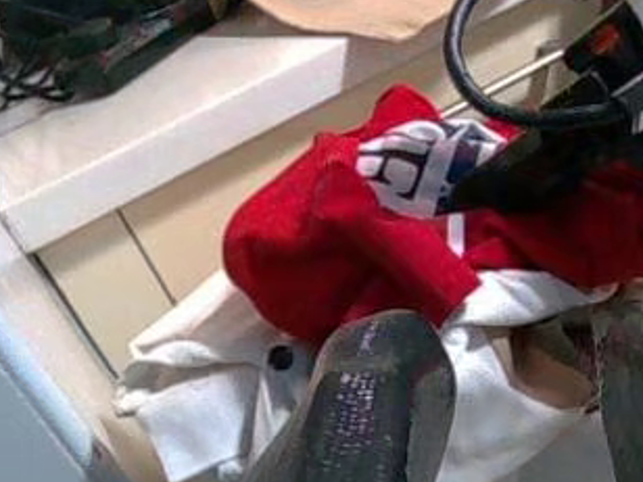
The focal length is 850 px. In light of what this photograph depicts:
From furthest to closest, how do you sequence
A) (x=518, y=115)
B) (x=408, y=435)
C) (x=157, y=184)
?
(x=157, y=184) > (x=518, y=115) > (x=408, y=435)

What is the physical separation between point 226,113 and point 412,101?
0.238 metres

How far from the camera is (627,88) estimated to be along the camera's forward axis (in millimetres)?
253

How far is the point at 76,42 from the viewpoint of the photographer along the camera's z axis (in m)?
0.783

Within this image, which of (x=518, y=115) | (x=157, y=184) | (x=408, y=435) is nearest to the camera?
(x=408, y=435)

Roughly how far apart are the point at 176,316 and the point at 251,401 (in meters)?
0.081

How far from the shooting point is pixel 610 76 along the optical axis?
0.296 meters

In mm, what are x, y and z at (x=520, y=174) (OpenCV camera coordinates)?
(77, -25, 323)

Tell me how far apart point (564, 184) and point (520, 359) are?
7.1cm

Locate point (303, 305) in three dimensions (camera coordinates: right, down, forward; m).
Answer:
(-0.007, 0.026, 0.333)

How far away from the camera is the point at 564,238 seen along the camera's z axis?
0.329m

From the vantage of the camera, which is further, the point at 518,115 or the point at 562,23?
the point at 562,23

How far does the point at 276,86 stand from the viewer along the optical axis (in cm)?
62.5

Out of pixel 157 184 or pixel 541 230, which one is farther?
pixel 157 184

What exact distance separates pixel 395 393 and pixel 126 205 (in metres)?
0.562

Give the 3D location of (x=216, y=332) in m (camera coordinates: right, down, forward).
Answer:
(-0.045, 0.041, 0.378)

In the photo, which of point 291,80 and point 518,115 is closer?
point 518,115

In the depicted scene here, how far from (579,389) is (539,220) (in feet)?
0.228

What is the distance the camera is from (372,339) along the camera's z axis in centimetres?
8.7

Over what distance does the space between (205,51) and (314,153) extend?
41.3 centimetres

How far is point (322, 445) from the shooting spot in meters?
0.068

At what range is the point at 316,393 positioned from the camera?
7.6 cm

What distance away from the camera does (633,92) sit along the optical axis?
9.80 inches
